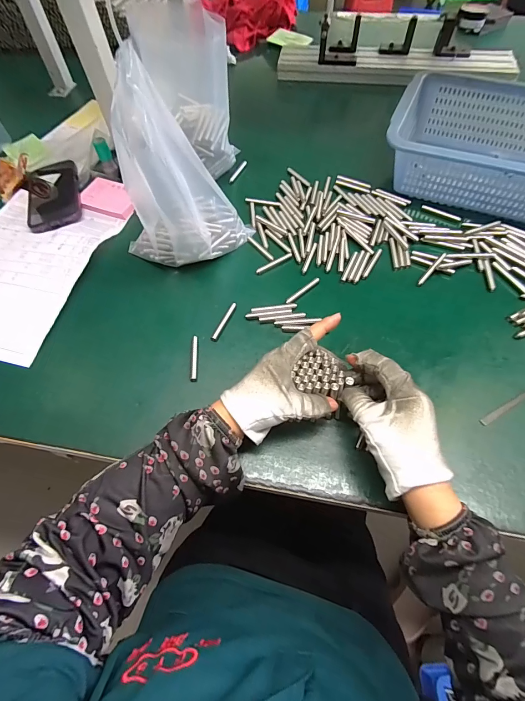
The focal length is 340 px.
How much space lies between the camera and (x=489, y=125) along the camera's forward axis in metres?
0.600

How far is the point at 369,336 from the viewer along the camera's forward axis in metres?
0.424

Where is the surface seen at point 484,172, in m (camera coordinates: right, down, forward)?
(0.316, -0.253, 0.488)

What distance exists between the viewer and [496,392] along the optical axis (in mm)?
379

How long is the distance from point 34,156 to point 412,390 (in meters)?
0.775

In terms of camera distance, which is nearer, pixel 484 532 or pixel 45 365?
pixel 484 532

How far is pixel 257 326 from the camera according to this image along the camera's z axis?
17.15 inches

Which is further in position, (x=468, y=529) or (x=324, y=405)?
(x=324, y=405)

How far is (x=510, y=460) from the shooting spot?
1.130 feet

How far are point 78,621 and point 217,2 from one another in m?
1.307

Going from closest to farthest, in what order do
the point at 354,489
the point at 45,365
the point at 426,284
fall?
1. the point at 354,489
2. the point at 45,365
3. the point at 426,284

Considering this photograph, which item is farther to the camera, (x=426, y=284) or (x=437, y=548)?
(x=426, y=284)

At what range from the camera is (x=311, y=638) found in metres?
0.306

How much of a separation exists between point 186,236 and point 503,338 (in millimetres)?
416

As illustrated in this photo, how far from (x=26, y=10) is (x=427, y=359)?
1.047 m

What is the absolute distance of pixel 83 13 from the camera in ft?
1.330

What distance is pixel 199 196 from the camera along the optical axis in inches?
18.07

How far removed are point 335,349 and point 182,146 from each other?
305 mm

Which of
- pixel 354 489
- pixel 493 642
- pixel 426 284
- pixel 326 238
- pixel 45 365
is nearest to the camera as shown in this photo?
pixel 493 642

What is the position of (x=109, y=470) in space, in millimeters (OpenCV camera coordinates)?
(-133, 105, 298)

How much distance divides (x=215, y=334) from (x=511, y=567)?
2.669 feet

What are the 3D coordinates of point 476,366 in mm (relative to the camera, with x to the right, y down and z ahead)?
(250, 19, 400)

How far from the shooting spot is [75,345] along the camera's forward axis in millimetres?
427
